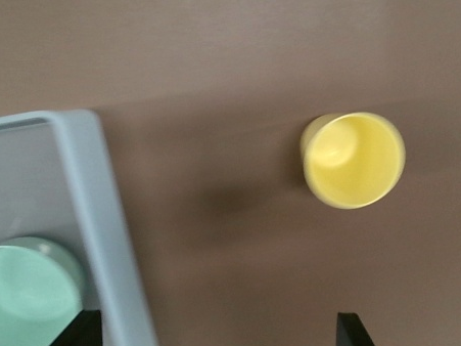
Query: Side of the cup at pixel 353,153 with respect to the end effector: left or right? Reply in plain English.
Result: From what I can see, right.
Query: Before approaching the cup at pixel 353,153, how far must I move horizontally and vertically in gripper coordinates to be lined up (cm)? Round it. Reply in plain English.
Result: It's 11 cm to the right and 6 cm up.
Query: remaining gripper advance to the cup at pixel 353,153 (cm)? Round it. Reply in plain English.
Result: I'd say 23 cm.
